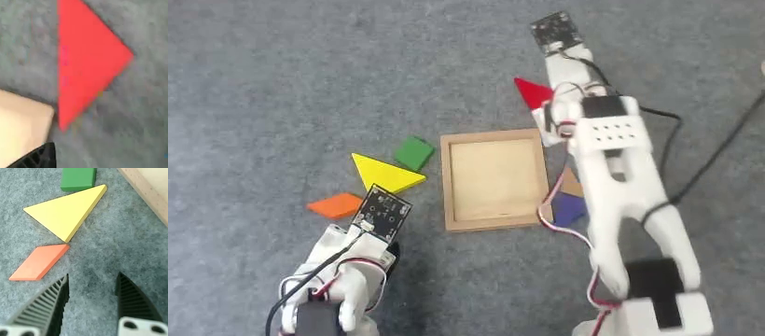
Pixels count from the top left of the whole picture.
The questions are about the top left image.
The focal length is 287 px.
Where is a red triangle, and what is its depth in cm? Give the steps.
Location: (85, 61)
Endpoints: (57, 54), (133, 54)
Span in pixels = 133 − 57 = 76 px
Real span ≈ 5.2 cm
Depth = focal length × real span ÷ span in pixels = 287 × 5.2 ÷ 76 = 19.6 cm
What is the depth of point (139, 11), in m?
0.20
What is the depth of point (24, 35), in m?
0.19
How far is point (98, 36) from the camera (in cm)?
19.6
